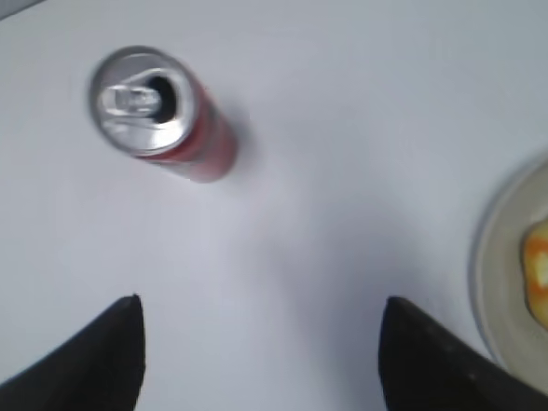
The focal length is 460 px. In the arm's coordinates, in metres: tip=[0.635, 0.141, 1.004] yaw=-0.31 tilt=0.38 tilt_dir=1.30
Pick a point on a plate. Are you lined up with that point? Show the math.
Plate: pixel (501, 270)
Going straight down, the gripper lands at: (258, 255)
Error right in the image ≈ 0.165 m
Error up in the image ≈ -0.006 m
Image right, in the arm's axes = (cos(yaw), sin(yaw)) = (cos(-0.31), sin(-0.31)) = (0.952, -0.305)
Image up, in the arm's axes = (-sin(yaw), cos(yaw)) = (0.305, 0.952)
Move = error right * image right + error up * image up = 0.165 * (0.952, -0.305) + (-0.006) * (0.305, 0.952) = (0.155, -0.056) m
Target = tip + move = (0.635, 0.141) + (0.155, -0.056) = (0.790, 0.085) m
Length of the move = sqrt(0.155^2 + (-0.056)^2) = 0.165 m
Lined up (within 0.02 m)? 0.165 >= 0.02, so no
